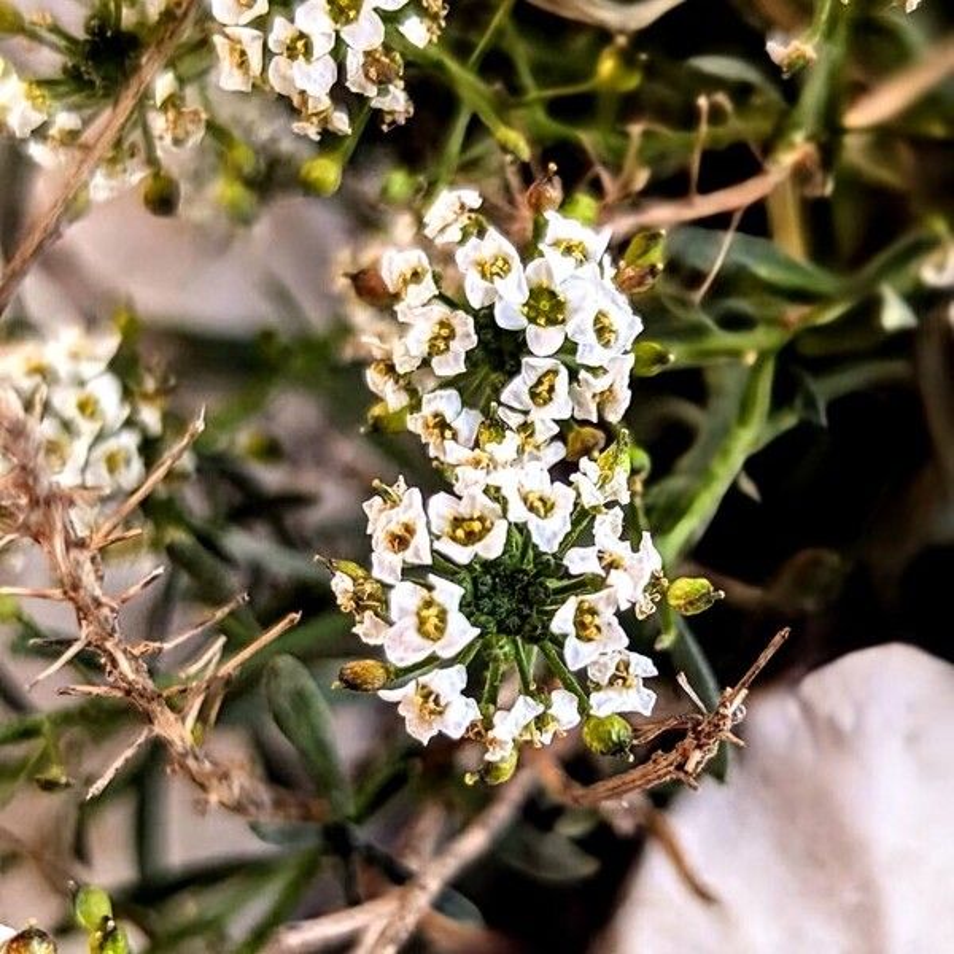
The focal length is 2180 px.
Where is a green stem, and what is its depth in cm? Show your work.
Position in the image: (724, 463)
Edges: (668, 565), (773, 355)
Size in the image = √((773 − 668)² + (565 − 355)²) = 235 px
Physical size ≈ 1.7 cm
Depth = focal length × physical size / size in the image = 2180 × 1.7 / 235 = 15.8 cm
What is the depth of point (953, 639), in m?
0.181
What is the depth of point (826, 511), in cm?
17.9
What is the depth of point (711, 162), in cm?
18.4
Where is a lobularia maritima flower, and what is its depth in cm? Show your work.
Position in the image: (503, 606)
Edges: (344, 609), (659, 593)
Size in the image = √((659 − 344)² + (609 − 593)²) = 315 px
Physical size ≈ 1.9 cm
Depth = focal length × physical size / size in the image = 2180 × 1.9 / 315 = 13.1 cm
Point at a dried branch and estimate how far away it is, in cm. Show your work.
Position in the image: (673, 757)
Edges: (565, 802), (787, 636)
Size in the image = √((787 − 565)² + (802 − 636)²) = 277 px
Physical size ≈ 1.7 cm
Depth = focal length × physical size / size in the image = 2180 × 1.7 / 277 = 13.4 cm
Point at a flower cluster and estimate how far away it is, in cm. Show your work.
Position in the image: (501, 336)
Edges: (364, 282), (632, 368)
Size in the image = √((632 − 364)² + (368 − 282)²) = 281 px
Physical size ≈ 1.7 cm
Depth = focal length × physical size / size in the image = 2180 × 1.7 / 281 = 13.2 cm
